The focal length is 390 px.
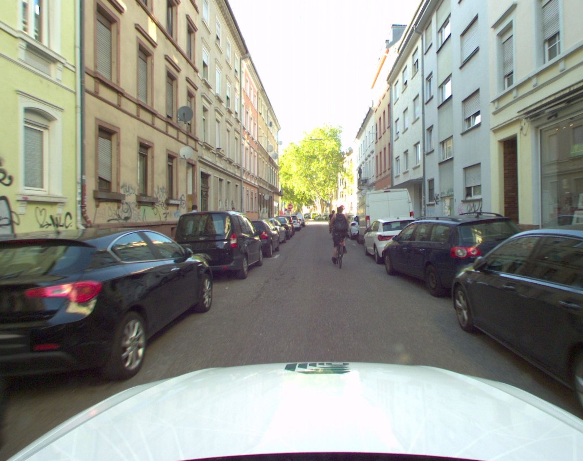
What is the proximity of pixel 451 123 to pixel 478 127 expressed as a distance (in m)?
3.14

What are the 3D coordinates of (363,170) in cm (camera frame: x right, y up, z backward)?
(928, 759, -4972)

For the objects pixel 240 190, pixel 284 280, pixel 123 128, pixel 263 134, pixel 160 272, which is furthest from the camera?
pixel 263 134

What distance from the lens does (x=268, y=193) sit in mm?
47892

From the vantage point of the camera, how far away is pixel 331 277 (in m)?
9.50

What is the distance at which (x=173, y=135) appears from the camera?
1661 cm

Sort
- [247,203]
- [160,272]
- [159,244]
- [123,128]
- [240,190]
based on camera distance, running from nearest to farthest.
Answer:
[160,272], [159,244], [123,128], [240,190], [247,203]

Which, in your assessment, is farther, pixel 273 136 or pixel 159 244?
pixel 273 136

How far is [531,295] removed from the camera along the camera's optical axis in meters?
3.40

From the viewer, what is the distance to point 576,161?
10709 millimetres

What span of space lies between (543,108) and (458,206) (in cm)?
706

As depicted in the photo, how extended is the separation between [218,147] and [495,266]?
21431 millimetres

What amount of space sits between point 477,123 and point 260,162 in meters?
29.9

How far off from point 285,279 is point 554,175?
25.3 ft

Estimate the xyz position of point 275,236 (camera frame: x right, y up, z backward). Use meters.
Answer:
(-0.63, -0.24, -15.78)

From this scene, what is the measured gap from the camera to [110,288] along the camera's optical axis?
3.70 metres

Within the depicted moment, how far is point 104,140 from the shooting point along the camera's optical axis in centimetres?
1169

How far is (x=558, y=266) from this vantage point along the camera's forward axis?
3.16 meters

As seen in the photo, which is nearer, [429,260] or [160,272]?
[160,272]

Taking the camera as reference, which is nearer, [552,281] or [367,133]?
[552,281]

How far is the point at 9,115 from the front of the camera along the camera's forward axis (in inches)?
312

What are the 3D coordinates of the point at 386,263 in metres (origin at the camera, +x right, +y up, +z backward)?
(2.55, -0.87, -10.35)

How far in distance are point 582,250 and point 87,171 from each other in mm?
10902
